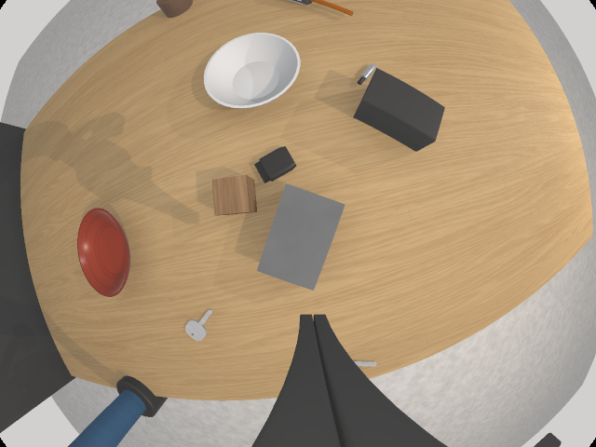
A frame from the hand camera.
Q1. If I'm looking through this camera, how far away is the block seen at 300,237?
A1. 8.1 inches

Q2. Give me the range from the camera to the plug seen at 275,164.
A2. 8.8 inches

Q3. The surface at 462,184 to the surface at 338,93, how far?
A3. 7.3 inches

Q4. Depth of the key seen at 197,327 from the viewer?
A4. 9.6 inches

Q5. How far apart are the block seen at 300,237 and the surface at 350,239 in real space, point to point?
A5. 2.4 inches

